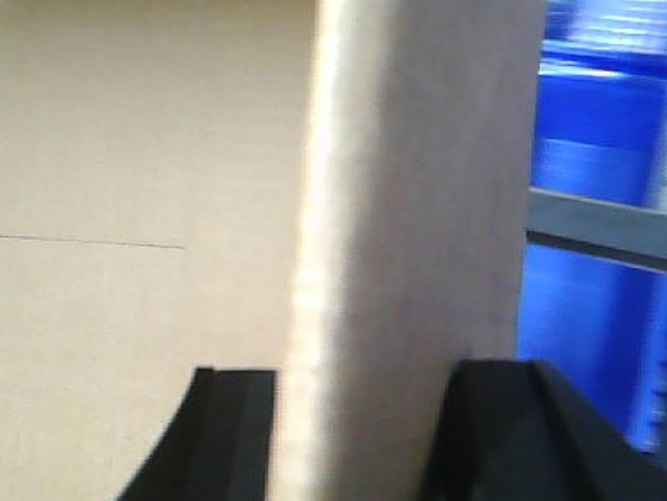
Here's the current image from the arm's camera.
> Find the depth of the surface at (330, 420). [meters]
~0.076 meters
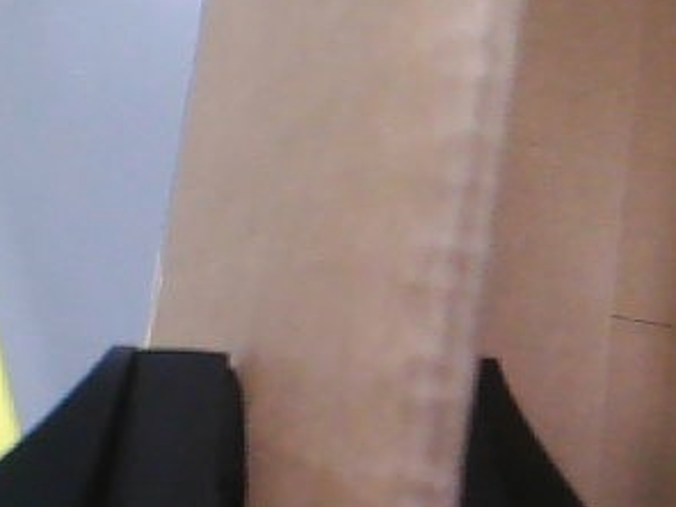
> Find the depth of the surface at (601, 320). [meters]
~0.352 meters
